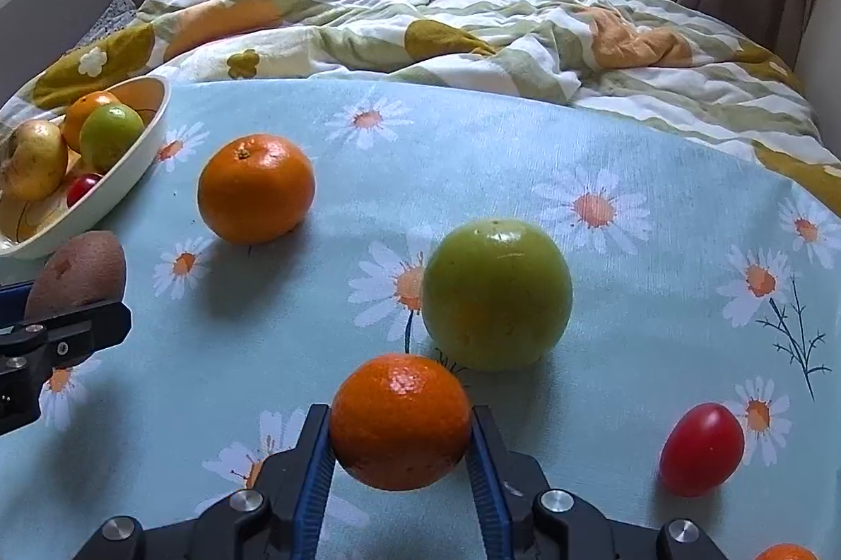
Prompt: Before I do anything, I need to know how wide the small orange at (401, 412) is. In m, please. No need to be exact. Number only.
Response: 0.04

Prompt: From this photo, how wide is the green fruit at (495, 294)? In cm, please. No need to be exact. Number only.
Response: 5

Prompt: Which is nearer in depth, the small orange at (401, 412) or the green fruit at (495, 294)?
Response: small orange

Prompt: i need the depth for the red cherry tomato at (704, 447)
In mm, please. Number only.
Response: 113

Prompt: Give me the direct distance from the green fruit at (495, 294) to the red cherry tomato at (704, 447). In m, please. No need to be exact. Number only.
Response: 0.09

